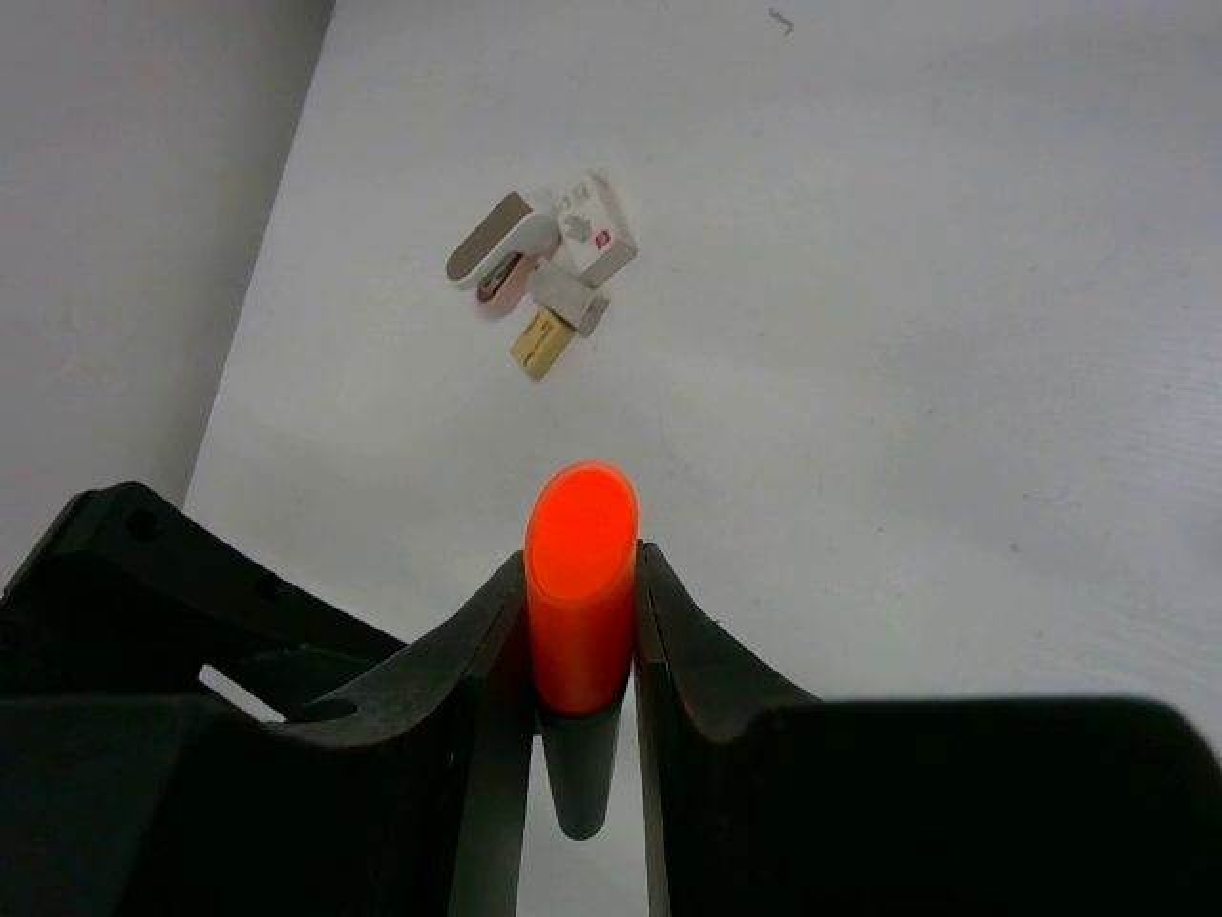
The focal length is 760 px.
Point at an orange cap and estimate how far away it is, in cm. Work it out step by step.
Position in the image: (583, 520)
Edges: (581, 465), (581, 713)
Apparent size = 713 - 465 = 248 px
Real size ≈ 4.2 cm
Distance from the camera = focal length · real size / apparent size = 760 · 4.2 / 248 = 12.9 cm
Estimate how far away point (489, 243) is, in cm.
40.2
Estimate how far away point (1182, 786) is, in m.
0.031
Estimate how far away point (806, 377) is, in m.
0.307
